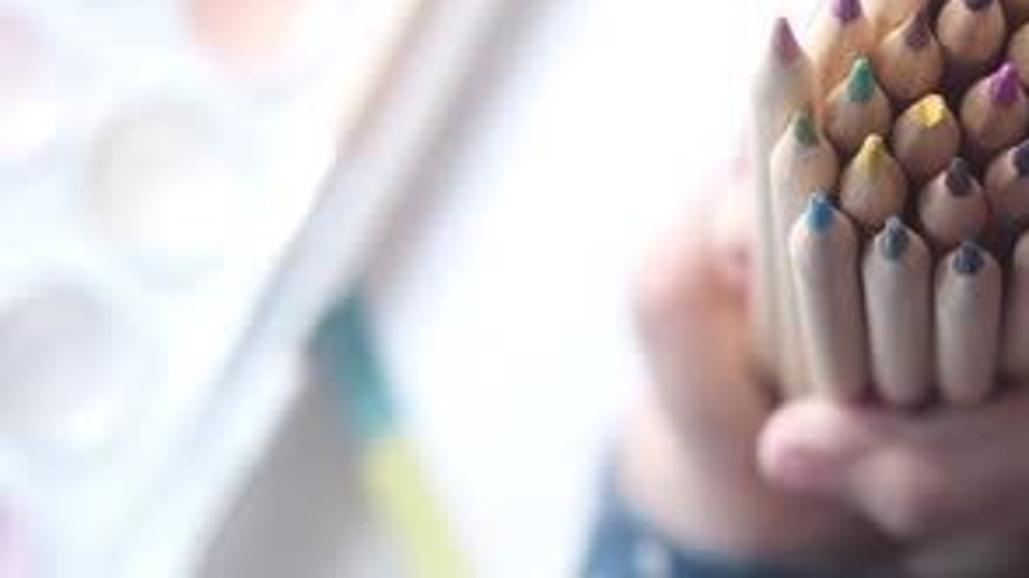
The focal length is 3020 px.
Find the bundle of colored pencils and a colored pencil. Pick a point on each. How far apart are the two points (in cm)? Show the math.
Bundle of colored pencils: pixel (950, 159), depth ≈ 31.2 cm
Colored pencil: pixel (831, 299), depth ≈ 33.0 cm
Difference across the image ≈ 2.0 cm
Depth difference = 33.0 − 31.2 = 1.8 cm
Straight-line distance = √(difference across the image² + depth difference²) = √(2.0² + 1.8²) = 2.7 cm
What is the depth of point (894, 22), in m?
0.314
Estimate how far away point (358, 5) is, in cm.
48.5
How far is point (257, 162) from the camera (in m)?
0.479
